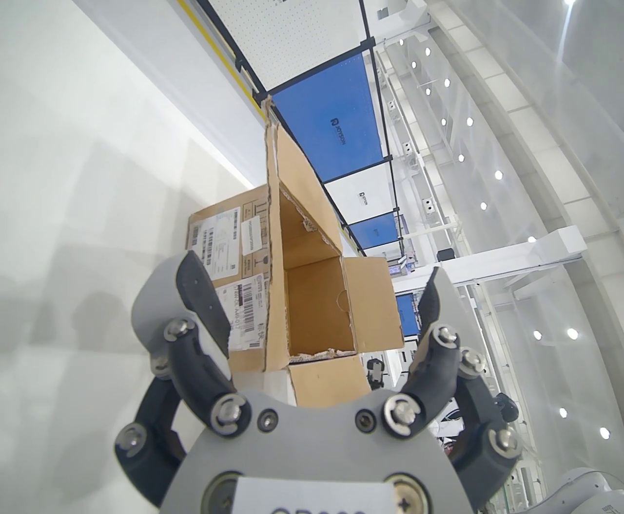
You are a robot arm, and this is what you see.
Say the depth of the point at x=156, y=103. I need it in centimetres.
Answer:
I'd say 34.7 cm.
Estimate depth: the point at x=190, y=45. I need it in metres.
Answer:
The camera is 1.407 m from the point at x=190, y=45.
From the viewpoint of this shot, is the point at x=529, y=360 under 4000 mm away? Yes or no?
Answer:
No
